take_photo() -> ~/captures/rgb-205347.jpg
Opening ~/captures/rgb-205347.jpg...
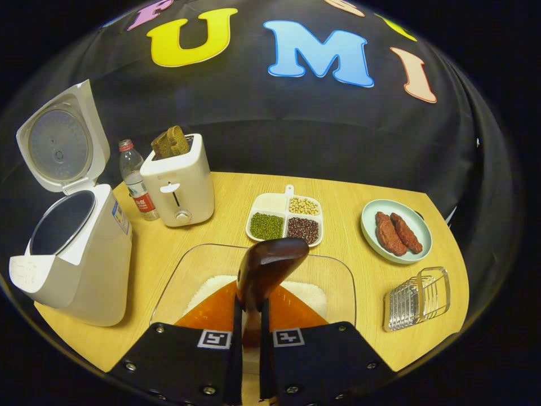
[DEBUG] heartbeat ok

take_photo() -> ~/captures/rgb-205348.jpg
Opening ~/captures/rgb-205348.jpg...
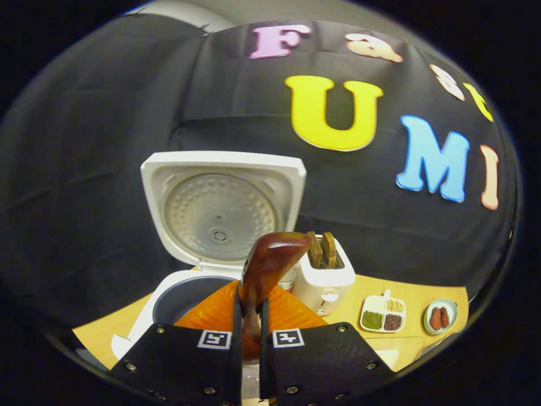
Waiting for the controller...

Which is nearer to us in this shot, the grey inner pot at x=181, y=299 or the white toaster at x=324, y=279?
the grey inner pot
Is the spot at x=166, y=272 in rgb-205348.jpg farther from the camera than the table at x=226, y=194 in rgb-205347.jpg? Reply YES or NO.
YES
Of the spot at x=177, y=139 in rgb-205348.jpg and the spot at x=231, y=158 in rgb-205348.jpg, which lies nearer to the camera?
the spot at x=231, y=158 in rgb-205348.jpg
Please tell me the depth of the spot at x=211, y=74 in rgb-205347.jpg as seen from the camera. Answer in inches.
15.2 inches
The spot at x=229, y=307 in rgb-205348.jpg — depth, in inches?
3.6 inches
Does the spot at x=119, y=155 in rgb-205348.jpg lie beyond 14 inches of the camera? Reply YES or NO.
YES
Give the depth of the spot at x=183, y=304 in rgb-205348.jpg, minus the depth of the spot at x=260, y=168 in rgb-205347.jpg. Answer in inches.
-13.8 inches
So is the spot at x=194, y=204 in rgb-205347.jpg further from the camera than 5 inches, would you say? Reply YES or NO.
YES
